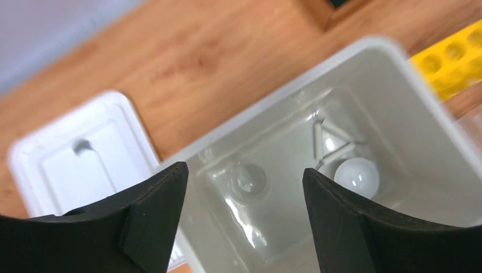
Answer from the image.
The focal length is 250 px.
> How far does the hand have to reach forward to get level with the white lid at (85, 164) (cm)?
13.3 cm.
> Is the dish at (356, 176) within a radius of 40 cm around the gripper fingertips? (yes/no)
Yes.
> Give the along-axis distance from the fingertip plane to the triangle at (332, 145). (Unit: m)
0.151 m.
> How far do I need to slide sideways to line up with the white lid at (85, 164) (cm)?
Left: 25.8 cm.
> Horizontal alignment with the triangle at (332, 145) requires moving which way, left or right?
Right.
